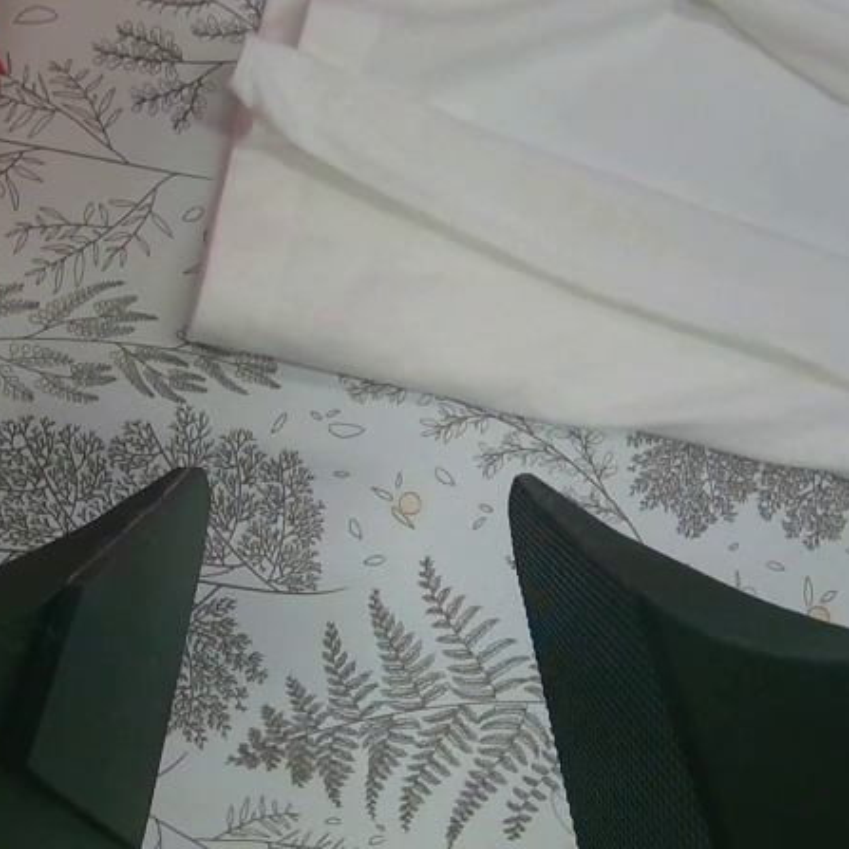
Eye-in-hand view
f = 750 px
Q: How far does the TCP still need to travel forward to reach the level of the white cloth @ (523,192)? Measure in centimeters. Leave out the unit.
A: 12.4
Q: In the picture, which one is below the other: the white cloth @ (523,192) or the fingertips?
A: the fingertips
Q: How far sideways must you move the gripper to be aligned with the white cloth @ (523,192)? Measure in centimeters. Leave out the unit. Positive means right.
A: 5.4
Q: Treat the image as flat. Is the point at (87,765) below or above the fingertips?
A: below
